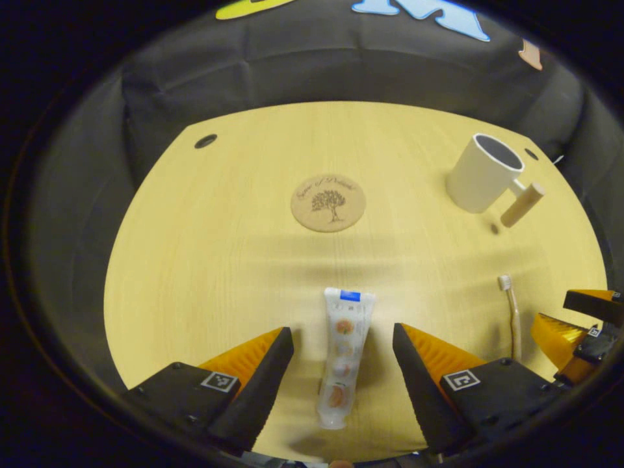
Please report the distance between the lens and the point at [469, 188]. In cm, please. The point at [469, 188] sits about 21.8 centimeters away.
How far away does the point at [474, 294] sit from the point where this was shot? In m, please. I'd estimate 0.183 meters.
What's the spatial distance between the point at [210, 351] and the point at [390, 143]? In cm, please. Looks like 46.9 centimeters.
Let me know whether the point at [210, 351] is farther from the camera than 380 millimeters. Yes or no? no
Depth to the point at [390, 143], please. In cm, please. 34.5 centimeters.
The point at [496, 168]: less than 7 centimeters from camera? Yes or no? no
